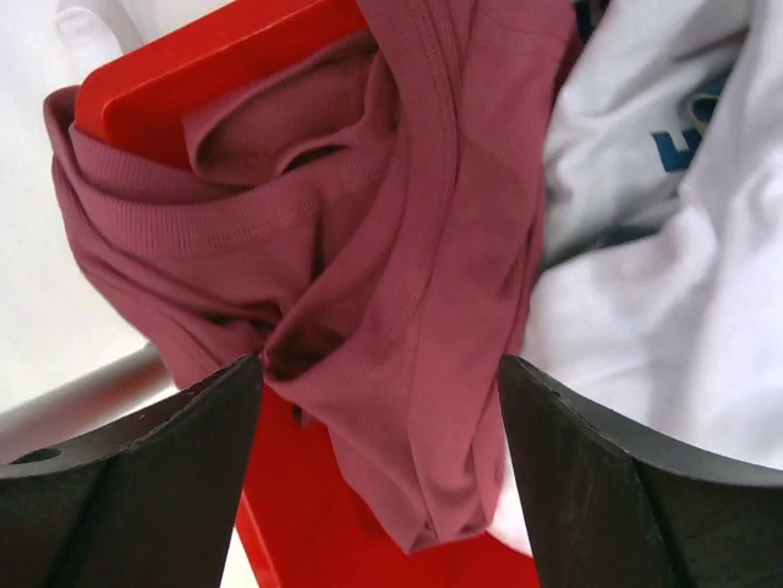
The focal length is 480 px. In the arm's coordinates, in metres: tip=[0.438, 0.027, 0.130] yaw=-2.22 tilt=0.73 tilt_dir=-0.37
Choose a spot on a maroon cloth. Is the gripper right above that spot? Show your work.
Maroon cloth: at (346, 235)
Going straight down, the gripper lands at: (408, 328)
Error right in the picture ≈ -0.031 m
Error up in the picture ≈ 0.036 m
Picture right, in the arm's axes = (cos(yaw), sin(yaw)) = (cos(-2.22), sin(-2.22)) = (-0.605, -0.797)
Picture up, in the arm's axes = (-sin(yaw), cos(yaw)) = (0.797, -0.605)
Move = error right × picture right + error up × picture up = -0.031 × (-0.605, -0.797) + 0.036 × (0.797, -0.605) = (0.047, 0.003) m
New position = tip + move = (0.438, 0.027) + (0.047, 0.003) = (0.485, 0.030) m
Distance to move = √(0.047² + 0.003²) = 0.047 m
Lined up (within 0.02 m)? 0.047 ≥ 0.02, so no
